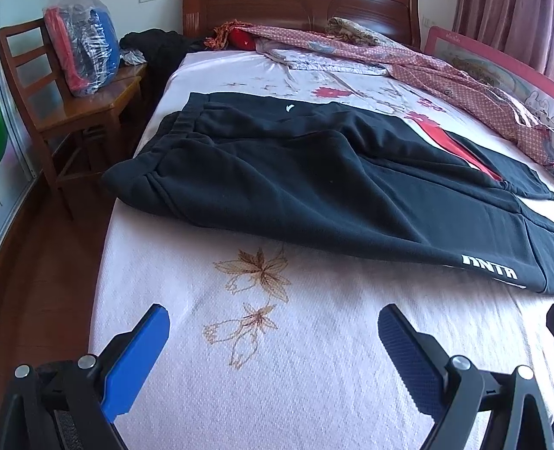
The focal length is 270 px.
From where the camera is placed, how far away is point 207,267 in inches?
8.26

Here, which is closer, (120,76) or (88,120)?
(88,120)

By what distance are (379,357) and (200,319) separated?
132 millimetres

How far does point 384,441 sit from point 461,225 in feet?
0.844

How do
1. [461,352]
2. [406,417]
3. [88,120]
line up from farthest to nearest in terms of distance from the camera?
1. [88,120]
2. [461,352]
3. [406,417]

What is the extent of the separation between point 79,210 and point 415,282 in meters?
1.255

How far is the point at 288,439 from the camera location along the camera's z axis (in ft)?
0.398

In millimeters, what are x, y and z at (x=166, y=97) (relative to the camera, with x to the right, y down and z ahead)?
(-250, -295, 523)

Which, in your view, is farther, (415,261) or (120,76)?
(120,76)

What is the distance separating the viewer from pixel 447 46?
4.425ft

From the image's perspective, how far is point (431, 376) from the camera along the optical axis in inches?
2.45

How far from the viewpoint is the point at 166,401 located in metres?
0.130

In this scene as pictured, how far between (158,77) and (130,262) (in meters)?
1.262

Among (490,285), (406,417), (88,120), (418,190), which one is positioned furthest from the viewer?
(88,120)

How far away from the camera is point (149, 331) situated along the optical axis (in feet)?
0.296

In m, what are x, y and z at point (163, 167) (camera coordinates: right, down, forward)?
(-0.127, -0.066, 0.274)

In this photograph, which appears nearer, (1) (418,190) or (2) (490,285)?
(2) (490,285)

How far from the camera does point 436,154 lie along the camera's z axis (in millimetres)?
338

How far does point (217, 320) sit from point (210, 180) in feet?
0.440

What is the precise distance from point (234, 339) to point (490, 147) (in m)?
0.756

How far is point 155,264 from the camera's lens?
207 mm

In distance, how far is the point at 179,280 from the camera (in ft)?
0.651

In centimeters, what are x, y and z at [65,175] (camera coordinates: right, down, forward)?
(-87.6, -22.1, 83.0)
